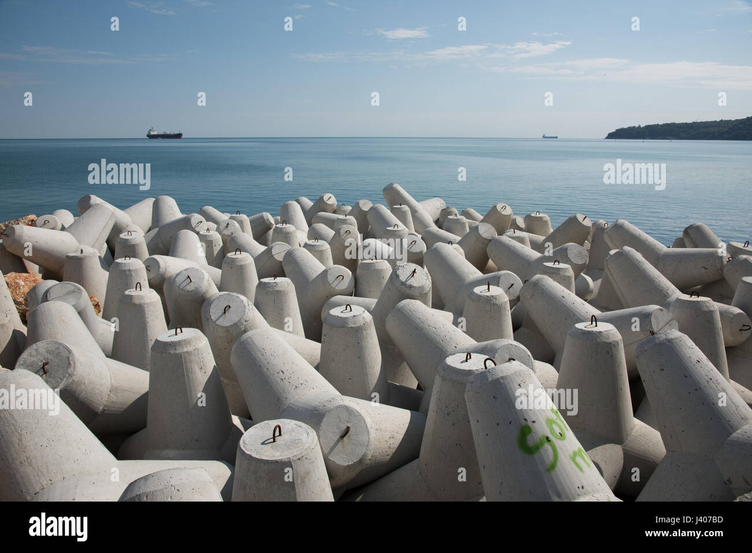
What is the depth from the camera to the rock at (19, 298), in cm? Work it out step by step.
Edges: (6, 274), (25, 324)
Actual span across the line of sight ~ 36.0 cm
Apparent span = sqrt((25 - 6)**2 + (324 - 274)**2) = 53 px
Focal length ~ 510 px
Depth = focal length * actual span / apparent span = 510 * 36.0 / 53 = 346.4 cm
